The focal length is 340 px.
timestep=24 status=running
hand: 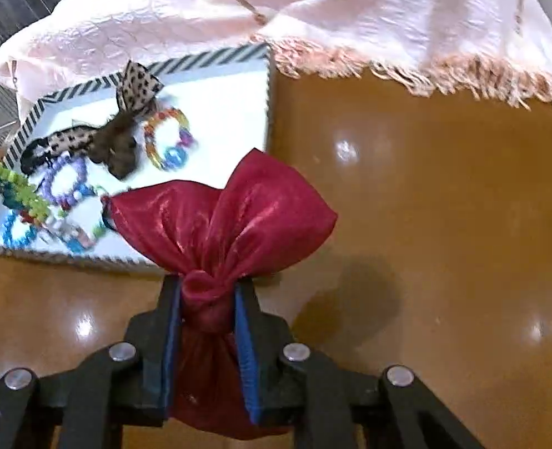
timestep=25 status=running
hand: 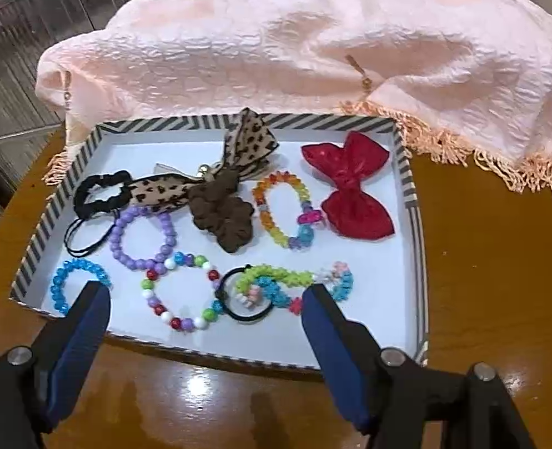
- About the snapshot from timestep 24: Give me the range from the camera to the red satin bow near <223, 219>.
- 117 mm
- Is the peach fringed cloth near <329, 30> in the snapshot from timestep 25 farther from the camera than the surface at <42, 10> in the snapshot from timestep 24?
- no
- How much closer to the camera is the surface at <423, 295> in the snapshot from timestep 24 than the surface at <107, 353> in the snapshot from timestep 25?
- 31 mm
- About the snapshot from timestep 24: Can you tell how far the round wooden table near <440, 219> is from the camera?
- 228 mm
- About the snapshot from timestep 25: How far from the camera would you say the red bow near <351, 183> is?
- 288 mm
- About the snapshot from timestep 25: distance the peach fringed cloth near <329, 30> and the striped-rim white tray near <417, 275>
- 280 mm
